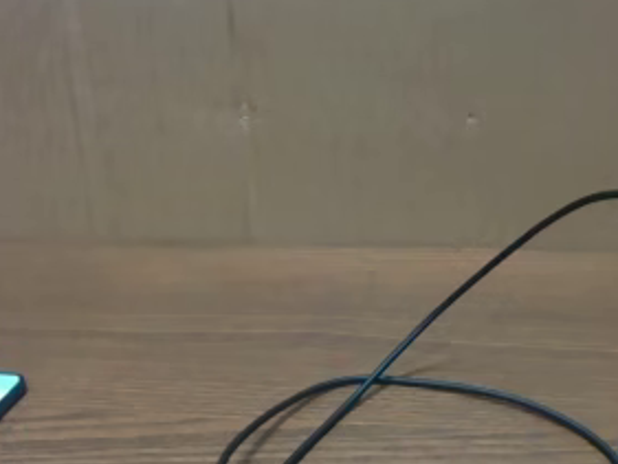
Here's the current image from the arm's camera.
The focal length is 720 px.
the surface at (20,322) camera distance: 54.4 cm
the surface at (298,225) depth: 64.4 cm
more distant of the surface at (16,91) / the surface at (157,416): the surface at (16,91)
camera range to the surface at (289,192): 63.4 cm
